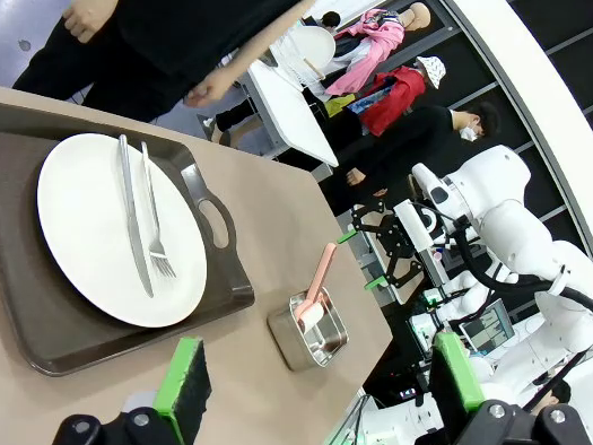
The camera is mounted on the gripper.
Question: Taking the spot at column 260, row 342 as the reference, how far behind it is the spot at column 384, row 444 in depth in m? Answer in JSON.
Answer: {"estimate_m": 0.380}

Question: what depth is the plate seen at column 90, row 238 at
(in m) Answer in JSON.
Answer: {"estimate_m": 0.405}

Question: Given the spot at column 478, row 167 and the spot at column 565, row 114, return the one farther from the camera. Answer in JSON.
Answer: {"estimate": "spot at column 565, row 114"}

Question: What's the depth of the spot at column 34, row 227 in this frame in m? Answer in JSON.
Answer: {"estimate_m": 0.355}

